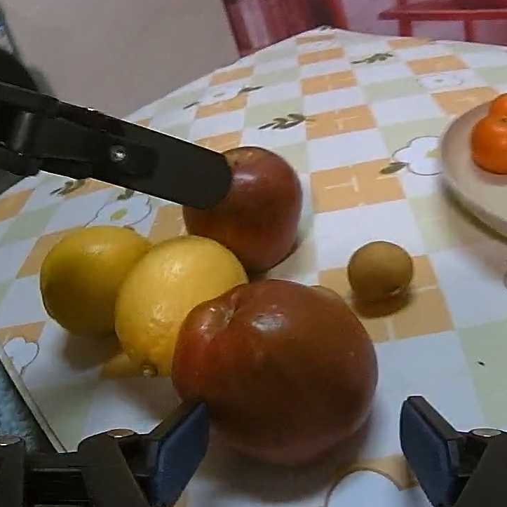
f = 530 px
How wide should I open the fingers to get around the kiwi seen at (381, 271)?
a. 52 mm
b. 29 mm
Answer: b
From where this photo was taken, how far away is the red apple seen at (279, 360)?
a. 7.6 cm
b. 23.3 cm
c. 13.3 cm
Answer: c
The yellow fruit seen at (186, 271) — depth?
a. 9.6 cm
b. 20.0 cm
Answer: b
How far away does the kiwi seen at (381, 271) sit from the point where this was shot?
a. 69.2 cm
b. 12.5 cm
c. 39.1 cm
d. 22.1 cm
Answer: d
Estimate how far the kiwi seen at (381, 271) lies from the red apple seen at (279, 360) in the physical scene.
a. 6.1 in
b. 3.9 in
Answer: b
